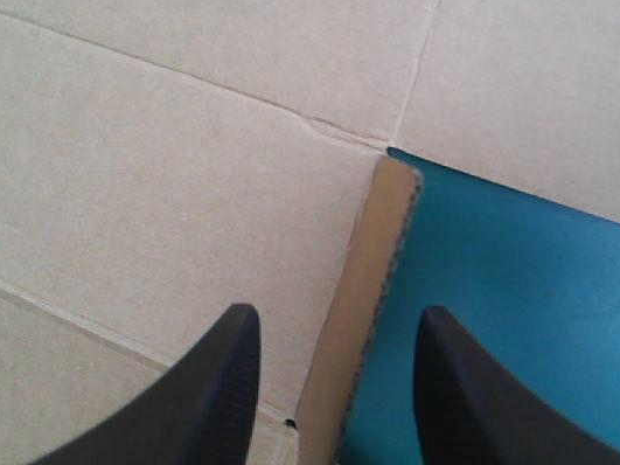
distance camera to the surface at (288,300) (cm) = 21
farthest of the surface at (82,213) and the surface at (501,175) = surface at (82,213)
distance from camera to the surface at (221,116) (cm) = 20
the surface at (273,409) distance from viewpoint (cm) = 22
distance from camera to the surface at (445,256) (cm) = 19
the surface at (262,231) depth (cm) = 21
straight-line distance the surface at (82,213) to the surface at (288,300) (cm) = 9
